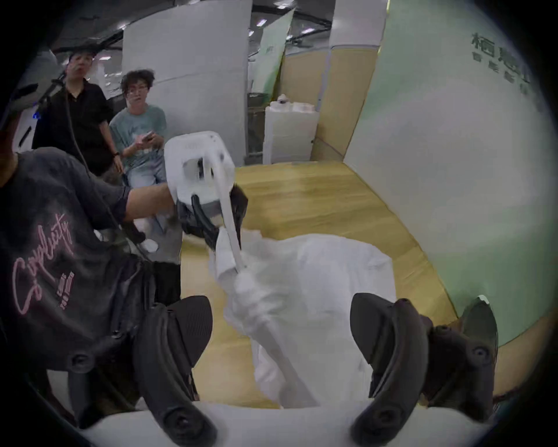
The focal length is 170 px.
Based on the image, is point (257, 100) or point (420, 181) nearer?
point (420, 181)

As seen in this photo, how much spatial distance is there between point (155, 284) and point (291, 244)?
39.6cm

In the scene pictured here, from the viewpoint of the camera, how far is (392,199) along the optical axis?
0.587 meters

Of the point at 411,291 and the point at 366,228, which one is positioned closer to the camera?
the point at 411,291

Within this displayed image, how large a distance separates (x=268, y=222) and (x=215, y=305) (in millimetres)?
281

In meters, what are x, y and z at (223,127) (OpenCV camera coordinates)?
(-0.534, -0.921, 1.367)

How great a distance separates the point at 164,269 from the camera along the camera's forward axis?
0.396 meters

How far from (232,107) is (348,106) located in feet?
3.546

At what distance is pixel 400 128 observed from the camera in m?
0.457

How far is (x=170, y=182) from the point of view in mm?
177

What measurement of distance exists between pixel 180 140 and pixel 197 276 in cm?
31.0

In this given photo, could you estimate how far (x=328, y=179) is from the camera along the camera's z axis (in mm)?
690

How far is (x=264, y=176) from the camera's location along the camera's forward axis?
656mm

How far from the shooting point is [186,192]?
180mm

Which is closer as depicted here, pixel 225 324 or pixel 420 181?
pixel 225 324

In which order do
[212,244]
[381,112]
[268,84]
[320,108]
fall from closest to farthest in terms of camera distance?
[212,244] < [381,112] < [320,108] < [268,84]

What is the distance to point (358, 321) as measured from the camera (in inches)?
3.29

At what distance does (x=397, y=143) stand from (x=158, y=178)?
1.417 meters

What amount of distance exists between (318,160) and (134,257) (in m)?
1.127

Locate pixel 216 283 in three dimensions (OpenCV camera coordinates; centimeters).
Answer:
(-15.0, 14.2, 36.1)

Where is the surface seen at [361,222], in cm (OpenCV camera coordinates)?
(29.1, -0.3, 54.0)

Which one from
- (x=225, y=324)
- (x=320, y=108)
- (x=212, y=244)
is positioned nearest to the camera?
(x=212, y=244)

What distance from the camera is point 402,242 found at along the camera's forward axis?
497 mm
